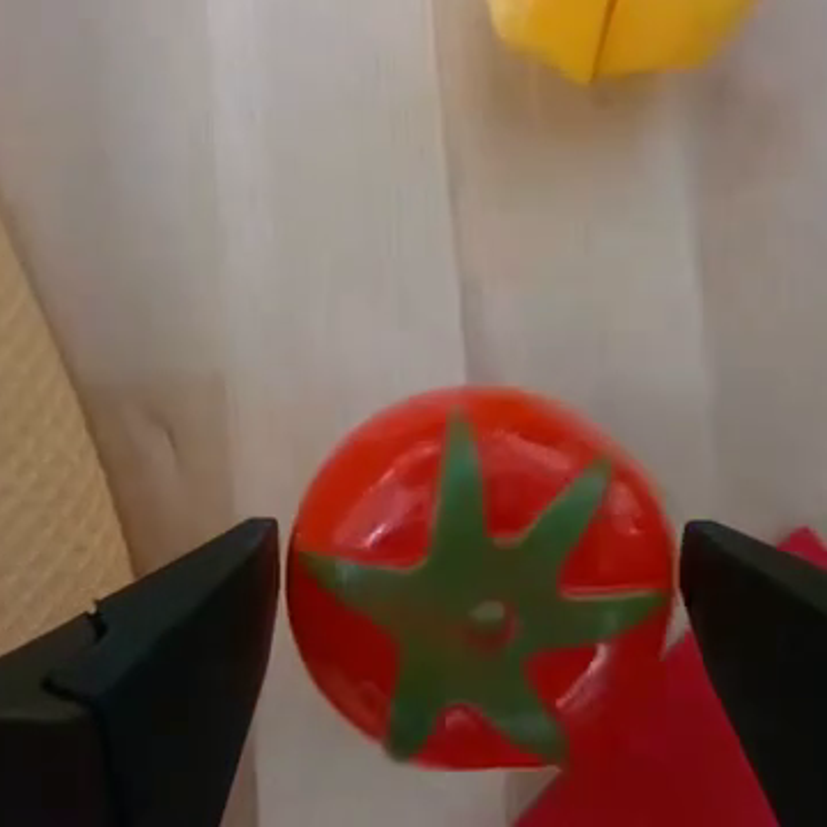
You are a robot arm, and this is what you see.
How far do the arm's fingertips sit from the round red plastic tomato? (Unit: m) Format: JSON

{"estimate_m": 0.017}

